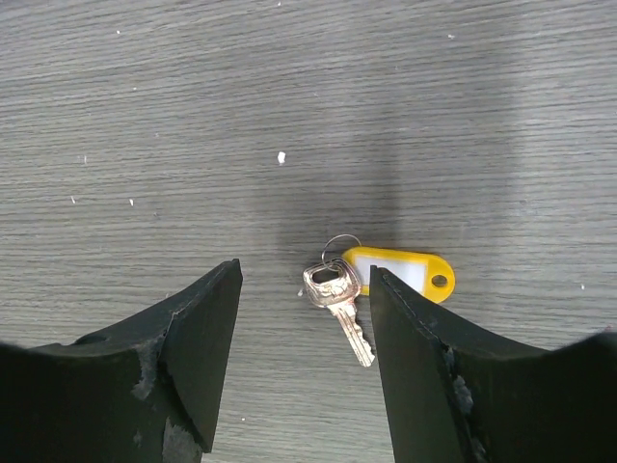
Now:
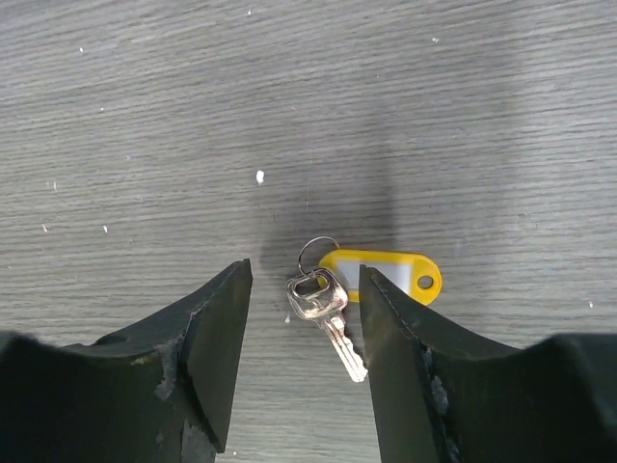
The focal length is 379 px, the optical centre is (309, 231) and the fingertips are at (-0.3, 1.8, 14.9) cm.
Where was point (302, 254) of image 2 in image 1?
[318, 232]
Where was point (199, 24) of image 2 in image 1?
[231, 12]
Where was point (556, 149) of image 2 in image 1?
[557, 142]
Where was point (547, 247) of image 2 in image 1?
[545, 232]
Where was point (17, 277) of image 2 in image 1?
[44, 245]
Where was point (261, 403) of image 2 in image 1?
[271, 372]
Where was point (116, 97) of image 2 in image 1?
[149, 78]
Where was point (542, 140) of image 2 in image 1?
[544, 133]
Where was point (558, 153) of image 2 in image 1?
[559, 146]
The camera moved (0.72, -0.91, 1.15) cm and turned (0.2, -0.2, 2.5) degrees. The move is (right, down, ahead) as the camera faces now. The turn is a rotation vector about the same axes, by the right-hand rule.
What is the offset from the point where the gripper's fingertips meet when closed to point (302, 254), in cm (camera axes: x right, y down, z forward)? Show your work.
Same point in image 1: (318, 232)
Lens distortion: small
Without the rotation = (318, 232) rotated by (-0.2, 0.2, -2.5) degrees = (319, 233)
Parallax in y = 233 − 254 = -21 px
Pixels from centre = 233 − 231 = 2 px
Depth = (focal length × move down − pixels from centre × move ahead) ÷ parallax = (379 × (-0.91) − 2 × 1.15) ÷ (-21) = (-344.89 − 2.3) ÷ (-21) = -347.19 ÷ (-21) = 16.5 cm
Right of the camera = (x − centre x) × depth ÷ focal length = (302 − 309) × 16.5 ÷ 379 = -0.3 cm
Down from the camera = (y − centre y) × depth ÷ focal length = (254 − 231) × 16.5 ÷ 379 = 1.0 cm
From the fingertips = (right, down, depth) − fingertips = (-0.3, 1.0, 16.5) − (-0.3, 1.8, 14.9) = (0.0, -0.8, 1.6) cm
Between the fingers? no
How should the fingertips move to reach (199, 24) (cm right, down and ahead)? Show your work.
Same point in image 1: (231, 12)
Lens distortion: small
Without the rotation = (231, 12) rotated by (-0.2, 0.2, -2.5) degrees = (223, 17)
Parallax in x = 223 − 199 = 24 px
Pixels from centre = 223 − 309 = -86 px
Depth = (focal length × move right − pixels from centre × move ahead) ÷ parallax = (379 × 0.72 − (-86) × 1.15) ÷ 24 = (272.88 − (-98.9)) ÷ 24 = 371.78 ÷ 24 = 15.5 cm
Right of the camera = (x − centre x) × depth ÷ focal length = (199 − 309) × 15.5 ÷ 379 = -4.5 cm
Down from the camera = (y − centre y) × depth ÷ focal length = (24 − 231) × 15.5 ÷ 379 = -8.5 cm
From the fingertips = (right, down, depth) − fingertips = (-4.5, -8.5, 15.5) − (-0.3, 1.8, 14.9) = (-4.2, -10.3, 0.6) cm
Between the fingers? no
